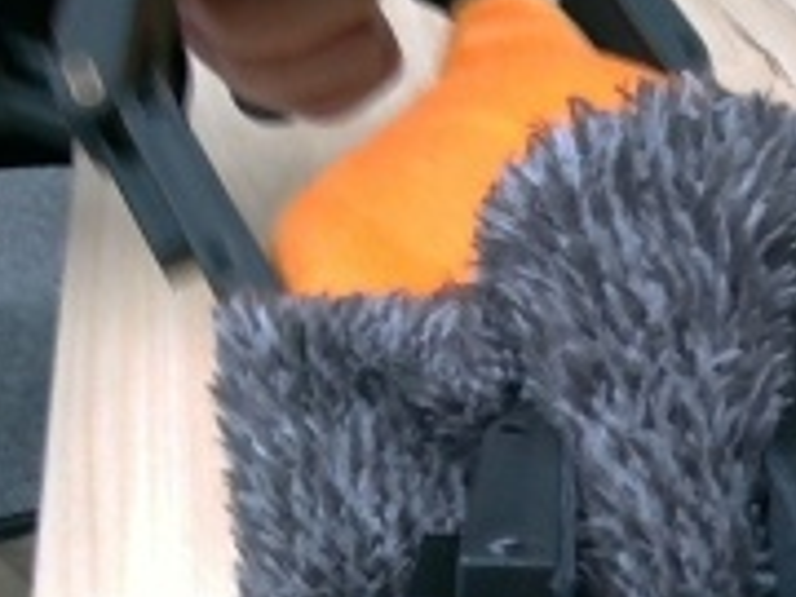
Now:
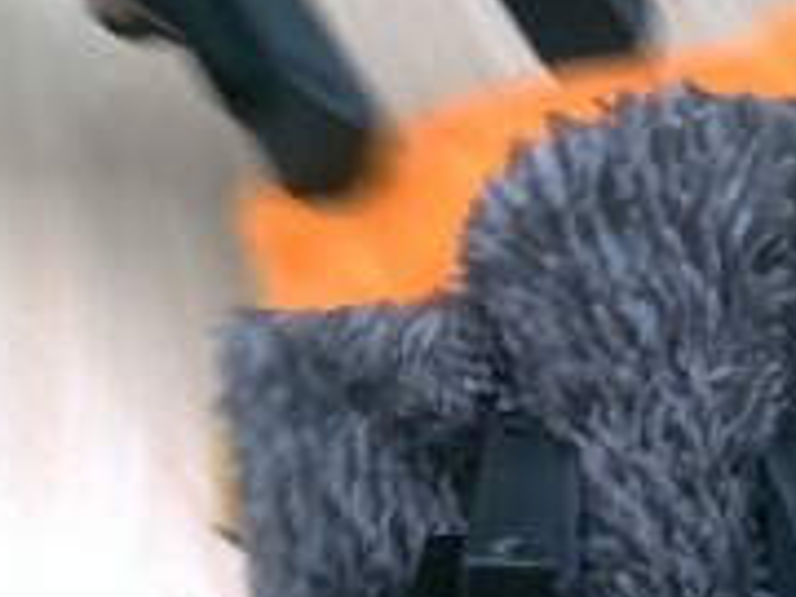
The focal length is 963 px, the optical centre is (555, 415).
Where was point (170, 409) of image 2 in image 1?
hidden
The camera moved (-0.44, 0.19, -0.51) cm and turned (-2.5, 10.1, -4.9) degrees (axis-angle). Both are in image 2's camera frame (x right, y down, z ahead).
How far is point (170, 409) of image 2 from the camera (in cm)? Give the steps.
Match in image 1: hidden, so can't triangulate
Depth ≈ 23.1 cm
